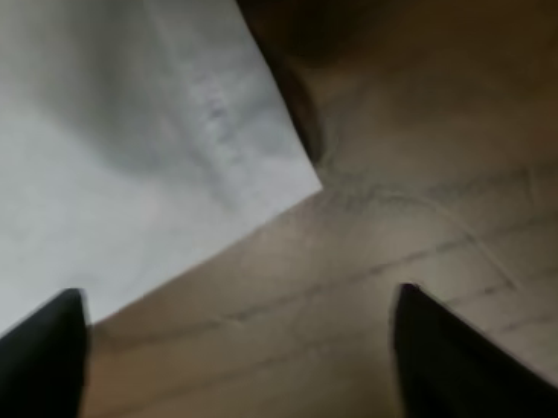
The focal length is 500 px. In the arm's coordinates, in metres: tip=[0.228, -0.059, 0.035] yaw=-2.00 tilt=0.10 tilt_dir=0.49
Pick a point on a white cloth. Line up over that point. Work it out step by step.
White cloth: at (25, 141)
Going straight down, the gripper lands at: (249, 215)
Gap right in the picture ≈ -0.062 m
Gap up in the picture ≈ 0.019 m
Picture right, in the arm's axes = (cos(yaw), sin(yaw)) = (cos(-2.00), sin(-2.00)) = (-0.416, -0.909)
Picture up, in the arm's axes = (-sin(yaw), cos(yaw)) = (0.909, -0.416)
Move = gap right × picture right + gap up × picture up = -0.062 × (-0.416, -0.909) + 0.019 × (0.909, -0.416) = (0.043, 0.048) m
Goal = tip + move = (0.228, -0.059) + (0.043, 0.048) = (0.271, -0.011) m
Length of the move = √(0.043² + 0.048²) = 0.064 m
Lined up before the move (within 0.02 m)? 0.064 ≥ 0.02, so no
